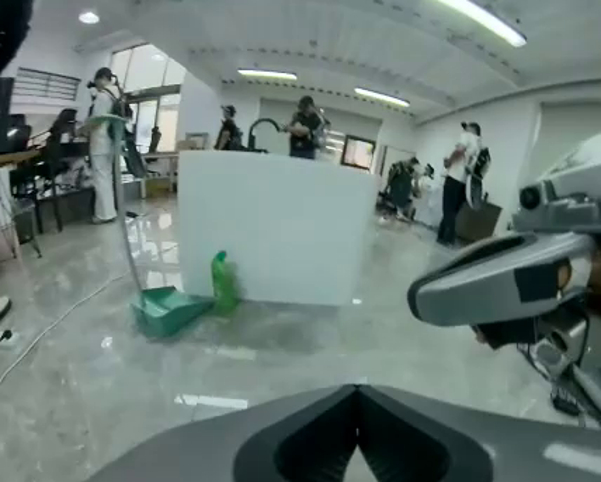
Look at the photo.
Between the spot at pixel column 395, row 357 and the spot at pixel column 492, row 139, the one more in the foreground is the spot at pixel column 395, row 357.
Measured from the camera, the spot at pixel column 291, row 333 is 0.704m away.
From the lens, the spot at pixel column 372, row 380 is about 0.507m away.
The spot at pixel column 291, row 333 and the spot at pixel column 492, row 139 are 4.189m apart.
